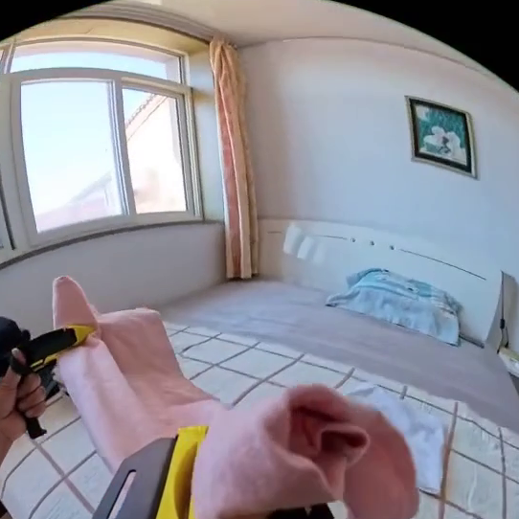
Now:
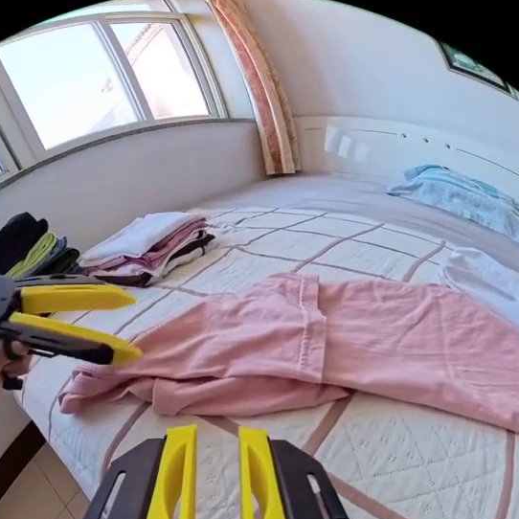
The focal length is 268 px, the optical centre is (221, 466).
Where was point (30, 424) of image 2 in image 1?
out of view
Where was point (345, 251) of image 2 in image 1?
[256, 397]
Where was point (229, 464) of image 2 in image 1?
out of view
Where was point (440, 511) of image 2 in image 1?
out of view
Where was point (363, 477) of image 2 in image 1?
out of view
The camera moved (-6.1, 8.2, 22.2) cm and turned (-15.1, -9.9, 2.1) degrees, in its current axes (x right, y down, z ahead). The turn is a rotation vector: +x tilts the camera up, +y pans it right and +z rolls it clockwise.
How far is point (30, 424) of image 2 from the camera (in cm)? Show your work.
Match in image 1: out of view, so can't triangulate
Estimated depth ≈ 129.6 cm
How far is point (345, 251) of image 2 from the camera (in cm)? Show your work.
Match in image 1: (256, 397)
Lens distortion: too large to triangulate
Estimated depth ≈ 45.9 cm
